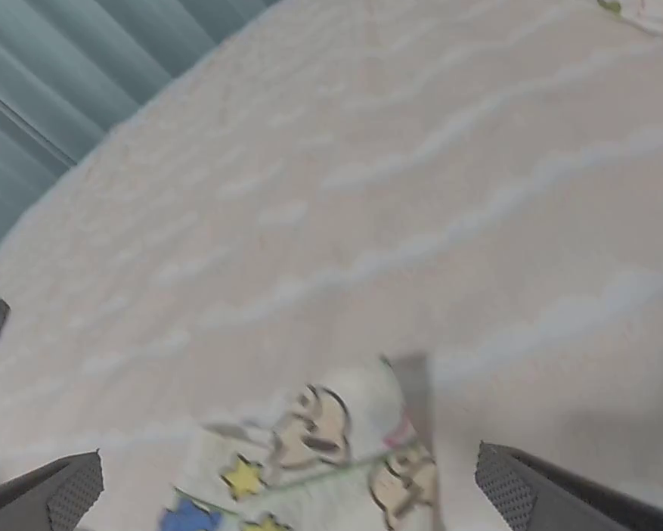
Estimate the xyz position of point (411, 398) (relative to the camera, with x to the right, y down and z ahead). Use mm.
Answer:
(37, 60, 174)

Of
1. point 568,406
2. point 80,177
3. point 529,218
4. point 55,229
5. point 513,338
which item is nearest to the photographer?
point 568,406

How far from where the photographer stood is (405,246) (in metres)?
0.223

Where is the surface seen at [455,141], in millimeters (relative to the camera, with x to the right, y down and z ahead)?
(82, -80, 246)

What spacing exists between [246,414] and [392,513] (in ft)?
0.345

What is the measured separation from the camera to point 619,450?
118 mm

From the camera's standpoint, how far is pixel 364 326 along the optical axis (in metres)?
0.209

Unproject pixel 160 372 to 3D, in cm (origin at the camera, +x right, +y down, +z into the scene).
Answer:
(-12.8, 8.2, 27.3)

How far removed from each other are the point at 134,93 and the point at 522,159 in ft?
4.414

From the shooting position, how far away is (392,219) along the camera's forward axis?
24.0 centimetres

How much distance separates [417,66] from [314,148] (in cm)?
11.4

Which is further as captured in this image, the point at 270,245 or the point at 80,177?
the point at 80,177

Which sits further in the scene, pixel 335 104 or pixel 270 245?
pixel 335 104

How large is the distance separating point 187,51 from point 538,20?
1144 millimetres

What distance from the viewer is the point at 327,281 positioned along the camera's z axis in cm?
24.0

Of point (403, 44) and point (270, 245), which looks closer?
point (270, 245)

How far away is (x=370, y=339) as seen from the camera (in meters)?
0.202

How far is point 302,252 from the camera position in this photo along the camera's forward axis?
0.265 meters

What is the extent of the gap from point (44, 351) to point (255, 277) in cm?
35.6

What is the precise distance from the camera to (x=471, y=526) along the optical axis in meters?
0.130

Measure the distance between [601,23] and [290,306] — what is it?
0.310 metres

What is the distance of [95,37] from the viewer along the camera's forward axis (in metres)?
0.999

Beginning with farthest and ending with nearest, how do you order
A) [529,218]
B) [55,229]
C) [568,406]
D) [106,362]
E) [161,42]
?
[161,42]
[55,229]
[106,362]
[529,218]
[568,406]
